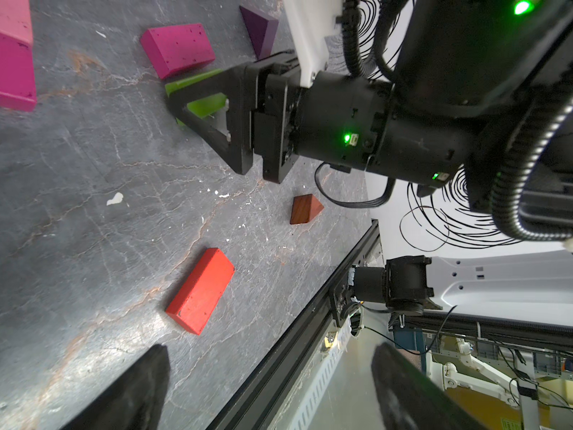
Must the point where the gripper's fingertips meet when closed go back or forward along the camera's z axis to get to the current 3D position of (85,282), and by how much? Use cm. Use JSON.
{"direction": "forward", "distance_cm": 4.0}

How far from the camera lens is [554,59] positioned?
101mm

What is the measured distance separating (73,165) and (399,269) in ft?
1.462

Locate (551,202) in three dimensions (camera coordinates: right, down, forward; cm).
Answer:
(13.7, -0.6, 13.6)

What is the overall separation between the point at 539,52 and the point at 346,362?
46.9cm

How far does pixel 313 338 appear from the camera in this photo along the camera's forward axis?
14.07 inches

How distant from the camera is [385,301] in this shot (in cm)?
43.8

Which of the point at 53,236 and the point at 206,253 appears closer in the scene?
the point at 53,236

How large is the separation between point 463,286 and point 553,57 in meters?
0.332

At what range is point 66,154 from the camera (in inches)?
5.20

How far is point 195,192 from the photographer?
20.7 cm

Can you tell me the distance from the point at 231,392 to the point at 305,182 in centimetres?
27.3

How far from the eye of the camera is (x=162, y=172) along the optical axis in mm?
182

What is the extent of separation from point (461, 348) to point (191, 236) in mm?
1342

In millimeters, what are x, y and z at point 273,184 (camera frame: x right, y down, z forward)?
(-18, -36, 310)

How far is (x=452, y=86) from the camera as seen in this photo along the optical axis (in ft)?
0.356

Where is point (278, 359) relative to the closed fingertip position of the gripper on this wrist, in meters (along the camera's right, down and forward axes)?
(-0.003, 0.111, 0.191)

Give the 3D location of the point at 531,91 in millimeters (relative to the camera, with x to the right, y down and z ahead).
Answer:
(106, -50, 113)

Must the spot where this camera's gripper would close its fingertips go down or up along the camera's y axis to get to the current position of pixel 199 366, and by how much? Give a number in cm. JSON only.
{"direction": "down", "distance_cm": 6.8}

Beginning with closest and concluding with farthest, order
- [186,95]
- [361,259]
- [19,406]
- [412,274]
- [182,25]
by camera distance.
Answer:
[19,406]
[186,95]
[182,25]
[412,274]
[361,259]

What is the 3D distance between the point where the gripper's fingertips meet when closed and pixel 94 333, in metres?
0.118

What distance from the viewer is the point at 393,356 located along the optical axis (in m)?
0.085

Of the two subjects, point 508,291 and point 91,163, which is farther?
point 508,291

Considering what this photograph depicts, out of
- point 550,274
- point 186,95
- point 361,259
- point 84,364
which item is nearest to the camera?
point 84,364

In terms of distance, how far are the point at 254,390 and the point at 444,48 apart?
289 mm

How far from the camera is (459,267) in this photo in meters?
0.371

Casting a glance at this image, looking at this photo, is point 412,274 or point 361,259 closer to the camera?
point 412,274
